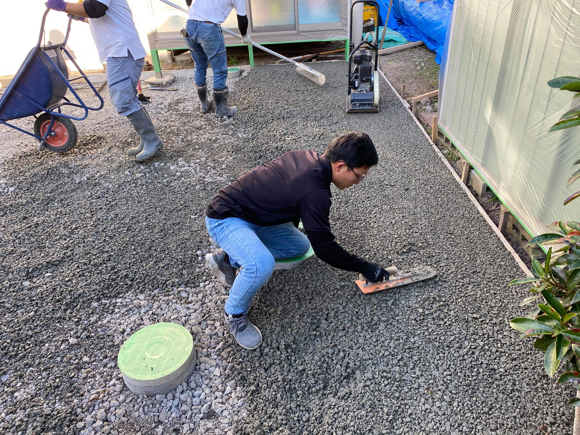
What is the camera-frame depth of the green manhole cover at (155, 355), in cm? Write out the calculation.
Opposite edges: (119, 368), (191, 334)
True span parallel to the image plane ≈ 39.2 cm
Apparent span = √((191 − 119)² + (368 − 334)²) = 80 px
Focal length ≈ 400 px
Depth = focal length × true span / apparent span = 400 × 39.2 / 80 = 196.0 cm
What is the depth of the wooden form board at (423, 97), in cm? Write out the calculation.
Opposite edges: (411, 109), (438, 89)
True span parallel to the image plane ≈ 42.1 cm
Apparent span = √((438 − 411)² + (109 − 89)²) = 34 px
Depth = focal length × true span / apparent span = 400 × 42.1 / 34 = 495.3 cm
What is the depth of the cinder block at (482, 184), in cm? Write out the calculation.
Opposite edges: (470, 170), (491, 195)
True span parallel to the image plane ≈ 27.9 cm
Apparent span = √((491 − 470)² + (195 − 170)²) = 33 px
Depth = focal length × true span / apparent span = 400 × 27.9 / 33 = 338.2 cm
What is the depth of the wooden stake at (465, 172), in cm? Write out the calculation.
Opposite edges: (468, 161), (463, 182)
True span parallel to the image plane ≈ 19.0 cm
Apparent span = √((468 − 463)² + (182 − 161)²) = 22 px
Depth = focal length × true span / apparent span = 400 × 19.0 / 22 = 345.5 cm
